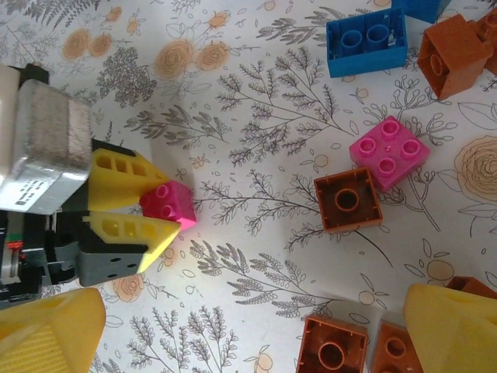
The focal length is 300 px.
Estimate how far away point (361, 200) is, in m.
0.171
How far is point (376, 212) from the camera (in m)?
0.164
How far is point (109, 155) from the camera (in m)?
0.196
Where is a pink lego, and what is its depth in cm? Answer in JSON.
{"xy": [389, 149], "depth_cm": 17.2}
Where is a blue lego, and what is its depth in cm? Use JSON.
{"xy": [366, 43], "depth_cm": 19.6}
